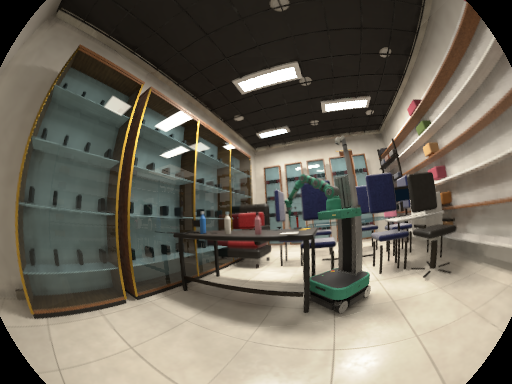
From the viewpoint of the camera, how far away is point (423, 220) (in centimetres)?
164.1

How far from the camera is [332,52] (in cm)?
210.3

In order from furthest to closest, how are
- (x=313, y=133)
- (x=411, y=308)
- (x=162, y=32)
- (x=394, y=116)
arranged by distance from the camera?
1. (x=313, y=133)
2. (x=394, y=116)
3. (x=162, y=32)
4. (x=411, y=308)

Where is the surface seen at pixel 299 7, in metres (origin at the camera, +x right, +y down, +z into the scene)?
(0.601, -2.551, 1.319)

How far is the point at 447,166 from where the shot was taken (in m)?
1.494

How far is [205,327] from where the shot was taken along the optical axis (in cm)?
105.8

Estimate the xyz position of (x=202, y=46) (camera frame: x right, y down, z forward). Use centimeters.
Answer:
(-86.9, -236.4, 198.5)

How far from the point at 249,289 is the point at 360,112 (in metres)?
4.992

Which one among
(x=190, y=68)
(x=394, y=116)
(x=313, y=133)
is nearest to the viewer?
(x=190, y=68)

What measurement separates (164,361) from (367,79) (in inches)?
196.53

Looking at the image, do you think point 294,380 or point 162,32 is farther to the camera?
point 162,32

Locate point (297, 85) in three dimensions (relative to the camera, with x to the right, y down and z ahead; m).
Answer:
(0.883, -2.267, 3.096)

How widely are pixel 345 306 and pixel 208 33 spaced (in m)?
3.777

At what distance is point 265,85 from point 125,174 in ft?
9.634

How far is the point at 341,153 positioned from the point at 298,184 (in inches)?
164.81

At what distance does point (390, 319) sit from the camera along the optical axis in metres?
0.768

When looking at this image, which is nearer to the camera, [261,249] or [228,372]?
[228,372]

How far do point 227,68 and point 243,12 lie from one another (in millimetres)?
1208

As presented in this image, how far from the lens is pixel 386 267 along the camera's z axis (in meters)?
1.866

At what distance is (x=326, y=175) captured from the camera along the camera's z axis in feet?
17.648

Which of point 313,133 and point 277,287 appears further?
point 313,133

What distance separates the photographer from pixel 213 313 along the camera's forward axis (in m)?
1.312

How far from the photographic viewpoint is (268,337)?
938 millimetres
